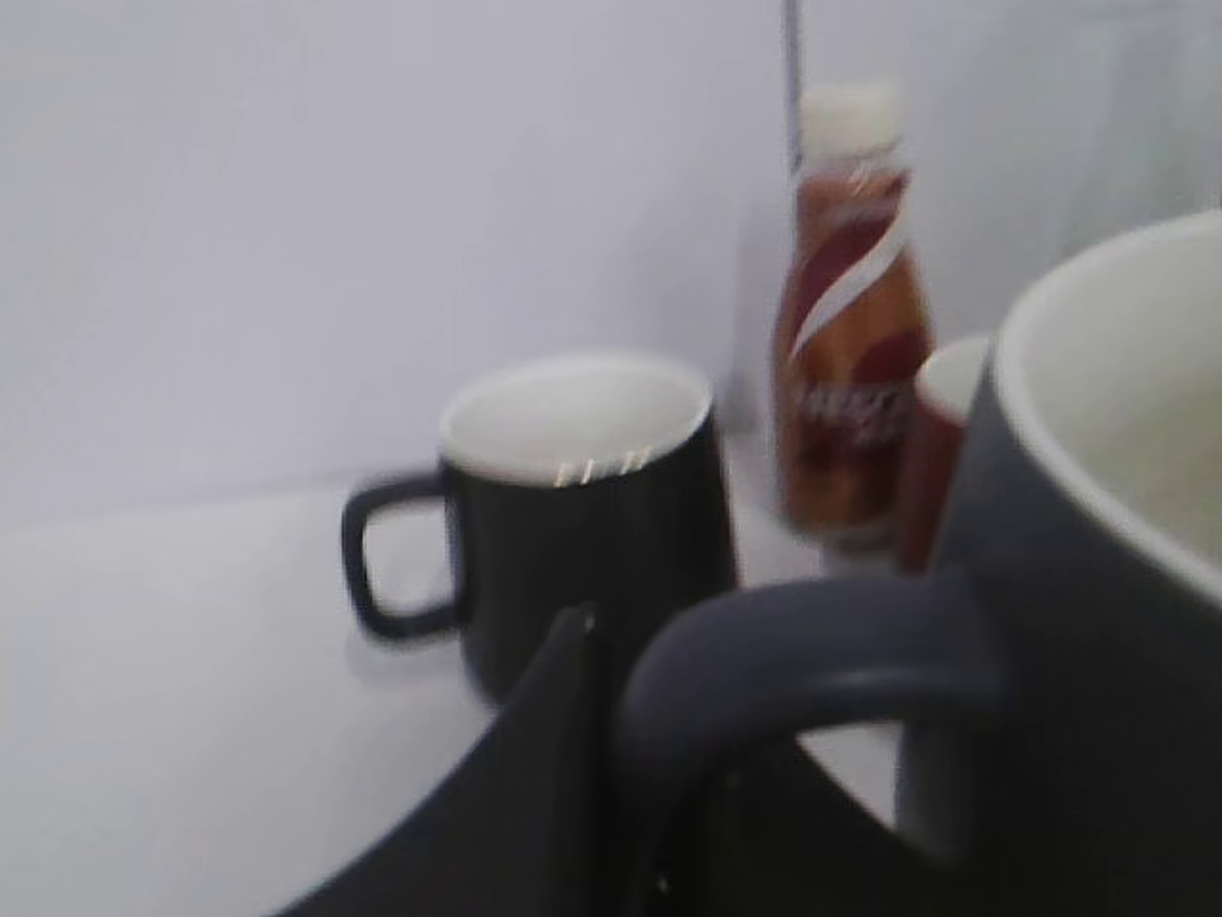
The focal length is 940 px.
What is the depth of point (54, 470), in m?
0.41
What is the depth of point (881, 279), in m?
0.31
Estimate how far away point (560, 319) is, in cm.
41.4
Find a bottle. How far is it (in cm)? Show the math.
Pixel: (850, 342)
Edge pixels: (852, 86), (852, 549)
Apparent size = 549 − 86 = 463 px
True size ≈ 15.9 cm
Depth = focal length × true size ÷ apparent size = 940 × 15.9 ÷ 463 = 32.3 cm
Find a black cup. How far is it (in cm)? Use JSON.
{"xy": [579, 482], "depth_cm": 23.8}
